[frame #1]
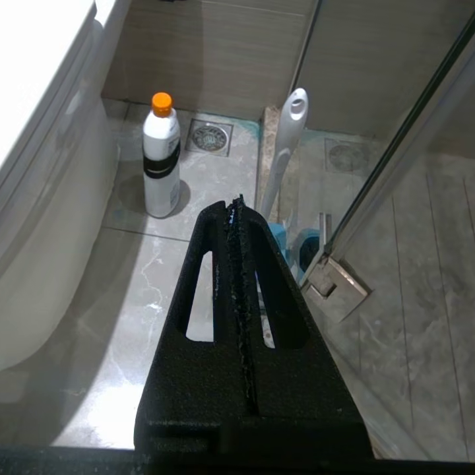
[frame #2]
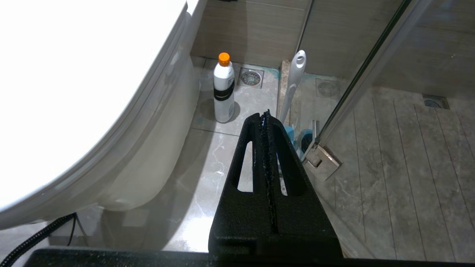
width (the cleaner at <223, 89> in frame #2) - 6.2 cm.
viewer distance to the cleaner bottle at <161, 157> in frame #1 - 70.0 cm.
